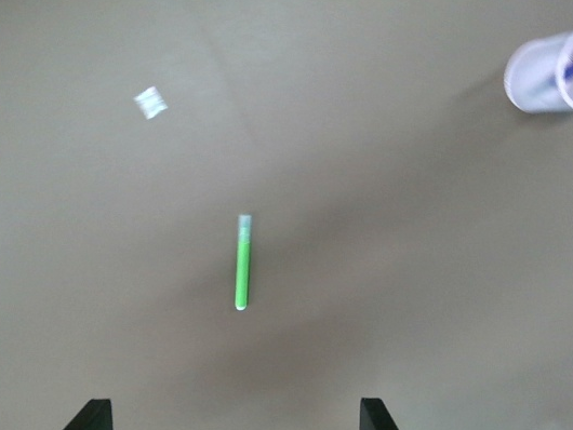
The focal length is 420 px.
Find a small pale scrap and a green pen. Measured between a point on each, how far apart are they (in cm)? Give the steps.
Small pale scrap: at (150, 103), depth ≈ 49.8 cm
Green pen: at (244, 219), depth ≈ 54.4 cm
Offset in the image plane ≈ 17.5 cm
Depth offset = 54.4 − 49.8 = 4.6 cm
Total distance = √(offset in the image plane² + depth offset²) = √(17.5² + 4.6²) = 18.1 cm
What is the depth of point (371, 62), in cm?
49.9
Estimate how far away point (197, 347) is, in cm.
59.8
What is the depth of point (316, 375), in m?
0.622
